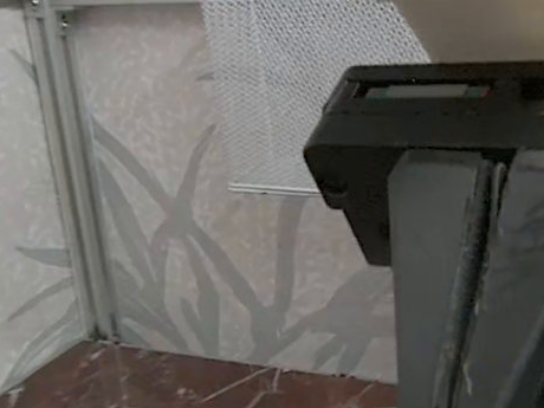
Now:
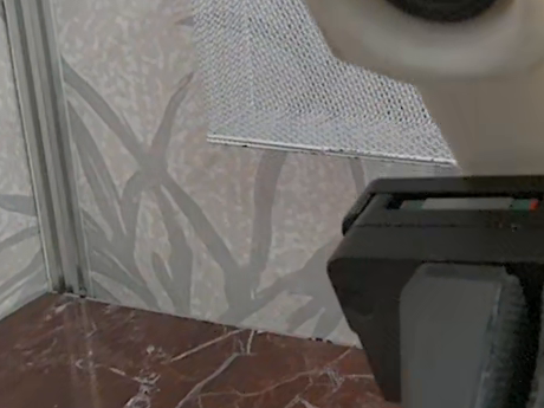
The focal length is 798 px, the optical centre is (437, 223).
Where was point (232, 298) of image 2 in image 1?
[258, 339]
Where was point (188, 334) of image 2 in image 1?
[217, 375]
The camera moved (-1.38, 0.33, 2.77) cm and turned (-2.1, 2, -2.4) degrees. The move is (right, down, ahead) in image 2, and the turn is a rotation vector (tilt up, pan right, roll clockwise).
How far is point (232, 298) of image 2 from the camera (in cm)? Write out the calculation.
Same point in image 1: (258, 339)
Lens distortion: small, but non-square pixels can throw off triangulation
Depth: about 90.1 cm
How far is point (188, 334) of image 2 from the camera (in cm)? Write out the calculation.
Same point in image 1: (217, 375)
Lens distortion: small, but non-square pixels can throw off triangulation
Depth: about 79.3 cm
